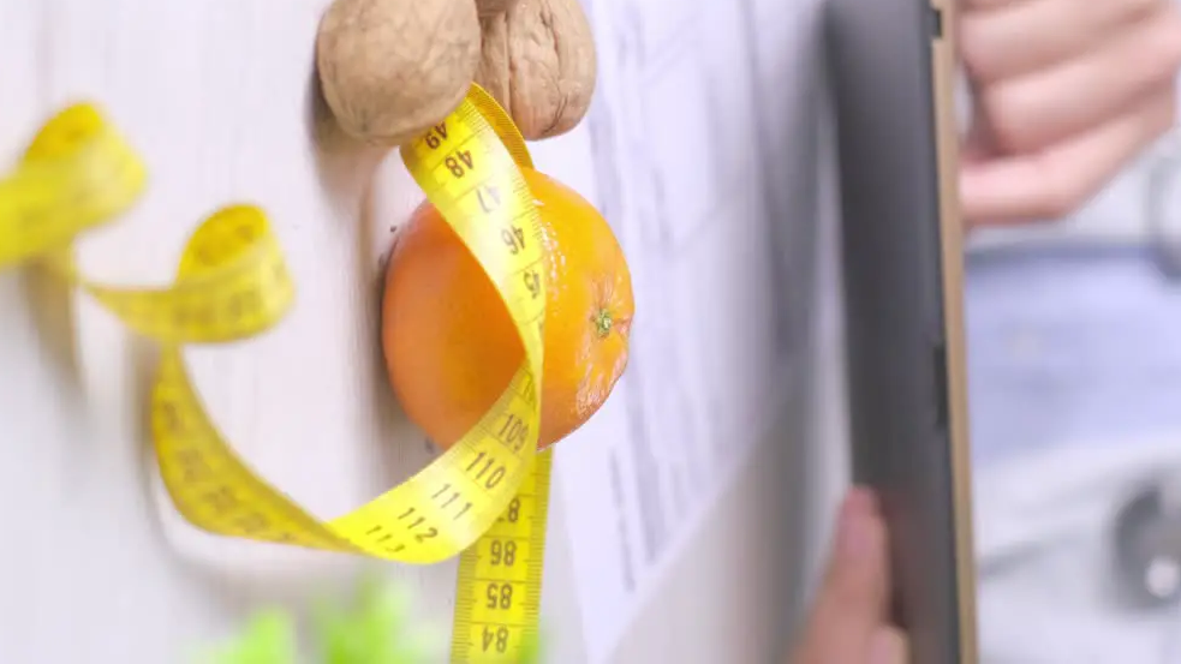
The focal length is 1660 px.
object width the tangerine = 5.4 cm
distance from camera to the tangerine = 32.6 cm
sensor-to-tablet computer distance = 54.0 cm
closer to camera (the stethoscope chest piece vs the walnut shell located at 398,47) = the walnut shell
